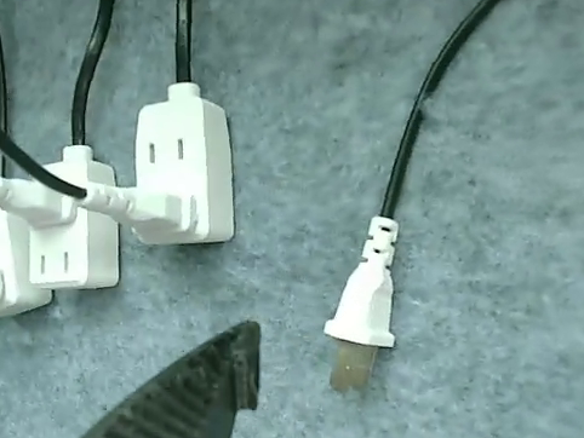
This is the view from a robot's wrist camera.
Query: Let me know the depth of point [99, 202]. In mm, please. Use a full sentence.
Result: The distance from the camera to point [99, 202] is 153 mm.
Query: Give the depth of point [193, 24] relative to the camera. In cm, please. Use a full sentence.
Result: From the viewpoint of this photo, point [193, 24] is 21.0 cm away.
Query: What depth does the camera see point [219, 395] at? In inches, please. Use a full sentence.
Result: The estimated depth of point [219, 395] from the camera is 4.0 in.
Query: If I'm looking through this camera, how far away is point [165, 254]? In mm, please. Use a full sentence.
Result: Point [165, 254] lies at roughly 209 mm from the camera.
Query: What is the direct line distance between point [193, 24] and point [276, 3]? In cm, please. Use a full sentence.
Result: Measured in 3D, the distance from point [193, 24] to point [276, 3] is 3.6 cm.
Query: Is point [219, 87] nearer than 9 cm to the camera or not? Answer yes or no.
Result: no
